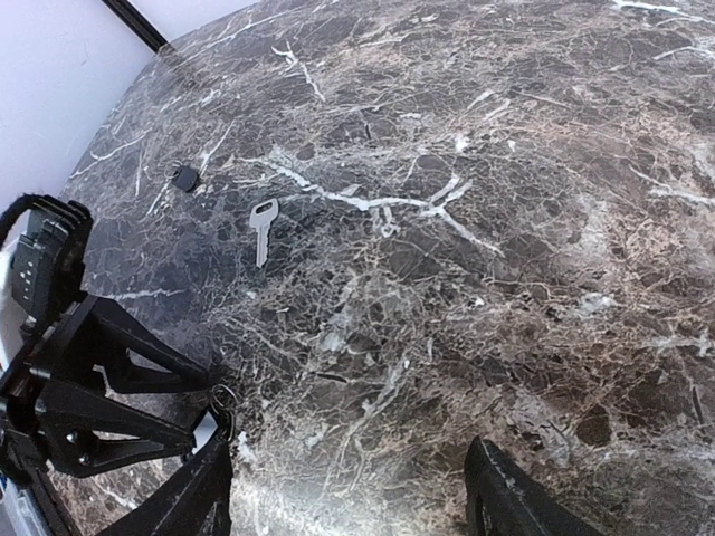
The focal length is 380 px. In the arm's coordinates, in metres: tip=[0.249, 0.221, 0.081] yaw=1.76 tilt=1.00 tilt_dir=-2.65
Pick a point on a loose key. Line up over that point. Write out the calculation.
Loose key: at (263, 229)
Where the gripper would land: (418, 457)
Error right in the image ≈ -0.097 m
Error up in the image ≈ 0.145 m
Image right, in the arm's axes = (cos(yaw), sin(yaw)) = (cos(1.76), sin(1.76)) = (-0.188, 0.982)
Image up, in the arm's axes = (-sin(yaw), cos(yaw)) = (-0.982, -0.188)
Move = error right * image right + error up * image up = -0.097 * (-0.188, 0.982) + 0.145 * (-0.982, -0.188) = (-0.124, -0.123) m
Target = tip + move = (0.249, 0.221) + (-0.124, -0.123) = (0.125, 0.098) m
Distance to move = sqrt((-0.124)^2 + (-0.123)^2) = 0.175 m
Already lined up (within 0.02 m)? 0.175 >= 0.02, so no
